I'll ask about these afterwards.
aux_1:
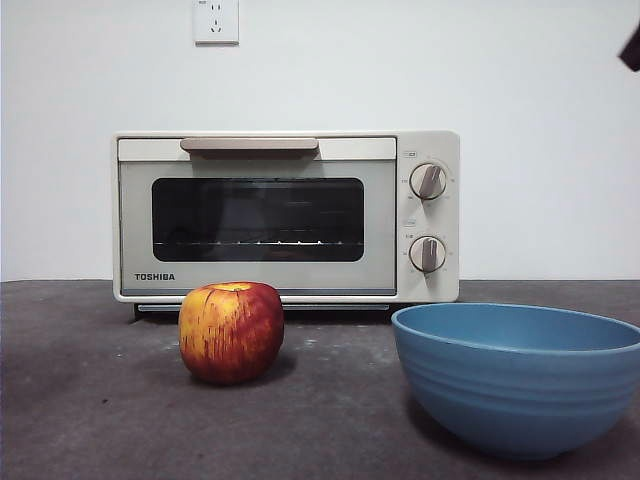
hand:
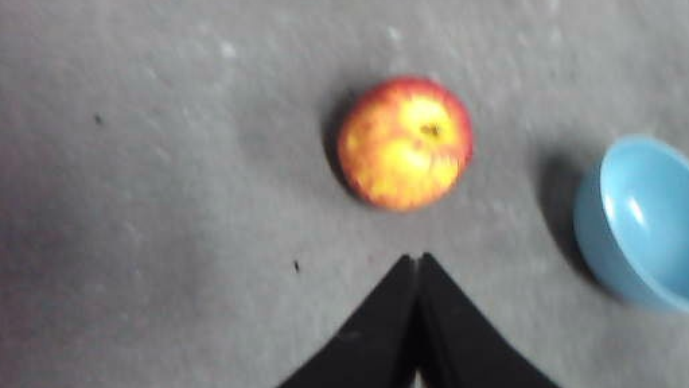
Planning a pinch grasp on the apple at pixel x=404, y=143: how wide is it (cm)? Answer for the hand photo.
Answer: 6.9 centimetres.
